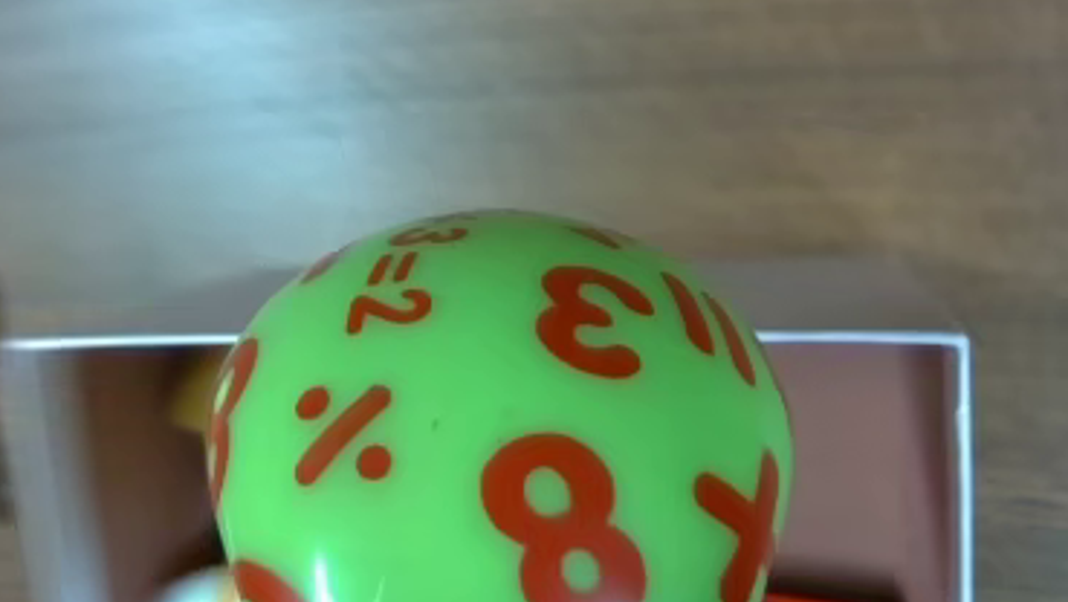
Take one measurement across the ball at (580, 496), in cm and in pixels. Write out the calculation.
Physical size ≈ 4.7 cm
Edges: (212, 496), (785, 496)
Apparent size = 785 - 212 = 573 px
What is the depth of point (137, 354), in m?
0.234
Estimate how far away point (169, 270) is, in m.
0.299
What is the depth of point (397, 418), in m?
0.070
